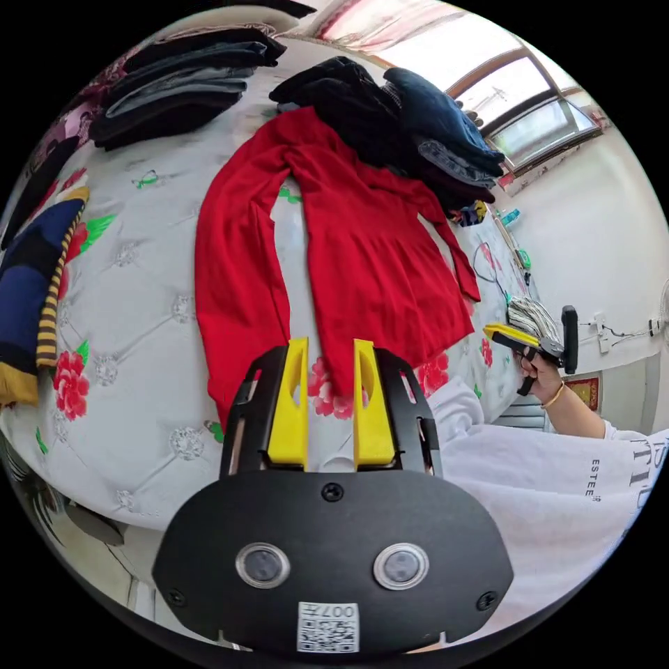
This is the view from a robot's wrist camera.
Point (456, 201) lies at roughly 19.2 inches from the camera.
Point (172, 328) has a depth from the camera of 6.7 inches.
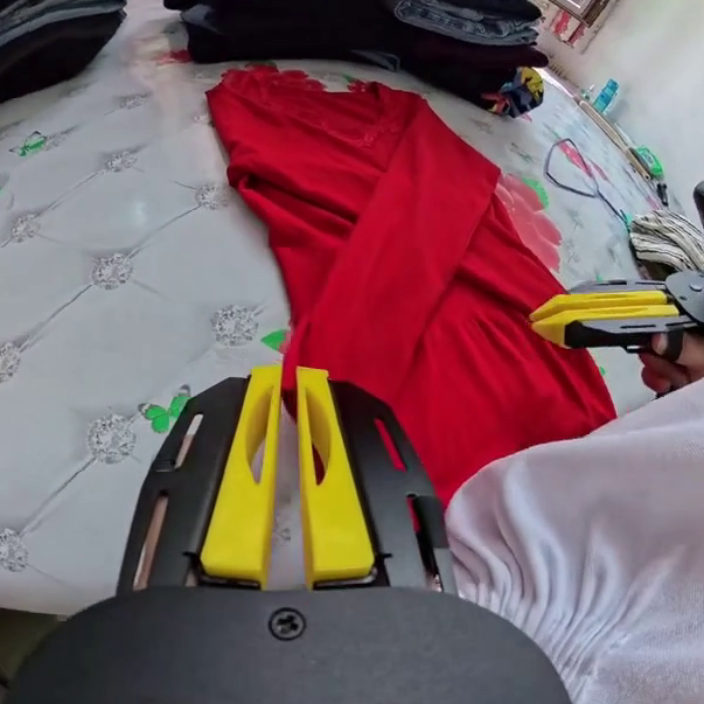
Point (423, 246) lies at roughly 13.4 inches from the camera.
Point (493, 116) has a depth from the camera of 23.9 inches.
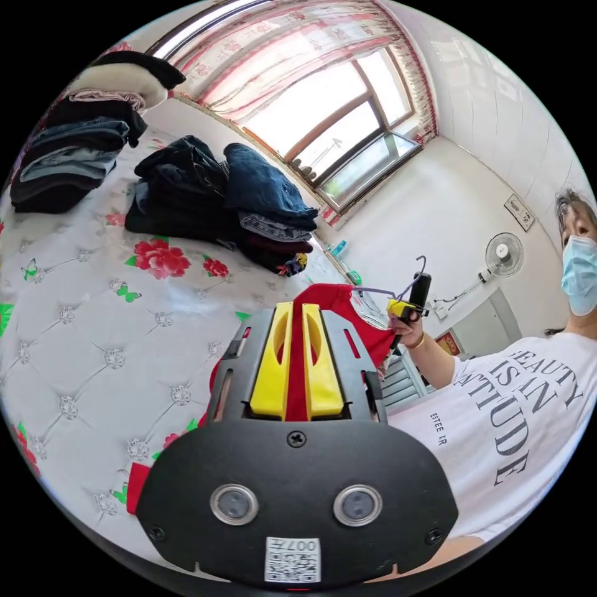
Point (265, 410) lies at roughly 2.4 inches from the camera.
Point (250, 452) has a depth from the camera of 1.6 inches.
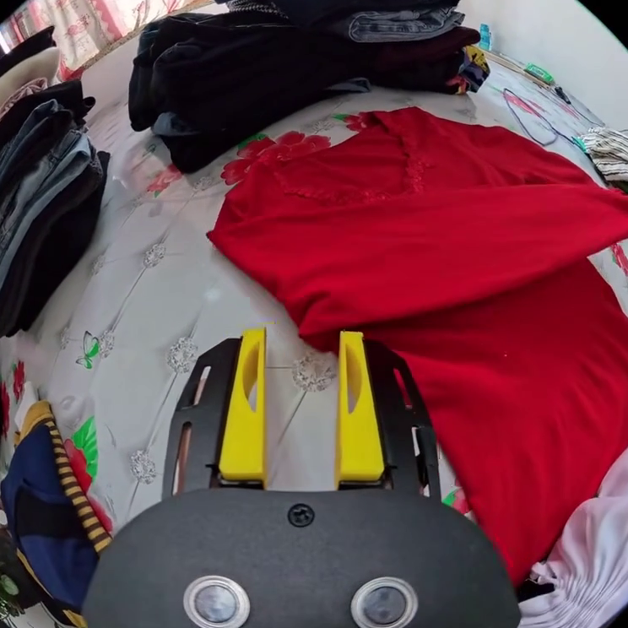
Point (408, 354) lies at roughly 7.2 inches from the camera.
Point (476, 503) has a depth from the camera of 5.3 inches.
